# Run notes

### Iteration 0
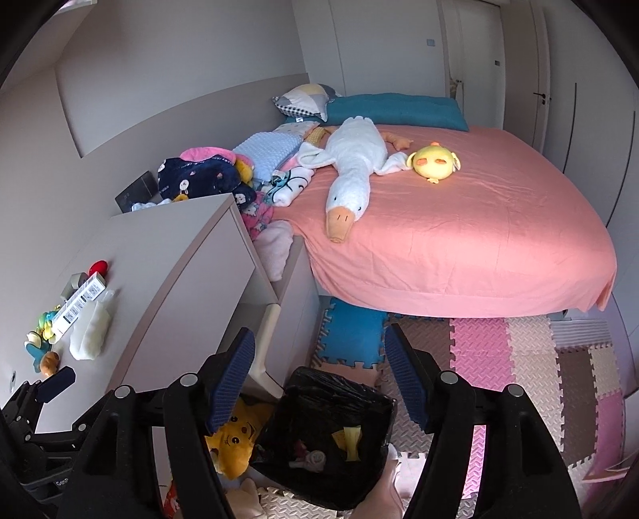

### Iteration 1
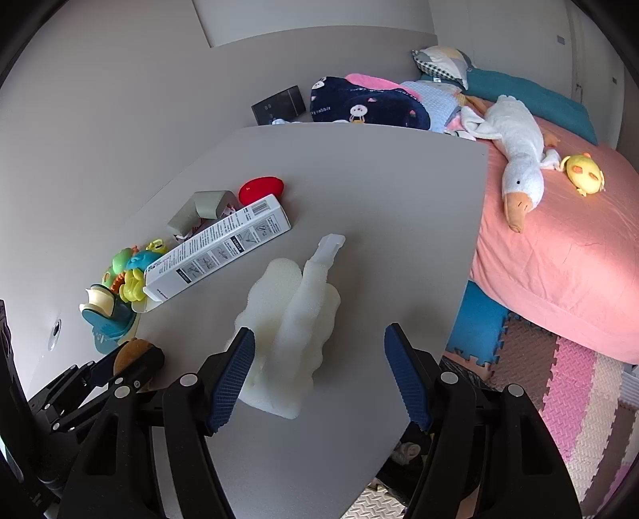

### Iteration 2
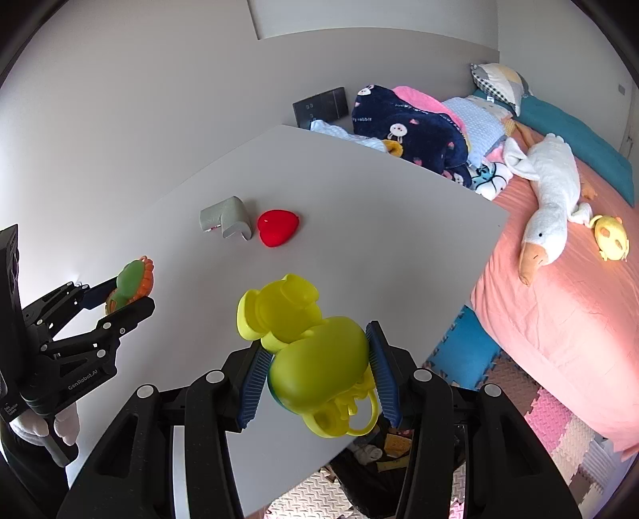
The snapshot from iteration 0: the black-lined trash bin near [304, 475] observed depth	0.57 metres
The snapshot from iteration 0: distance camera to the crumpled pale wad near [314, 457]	0.63 metres
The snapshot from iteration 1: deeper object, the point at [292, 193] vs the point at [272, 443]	The point at [292, 193]
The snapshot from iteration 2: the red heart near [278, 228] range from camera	0.26 metres
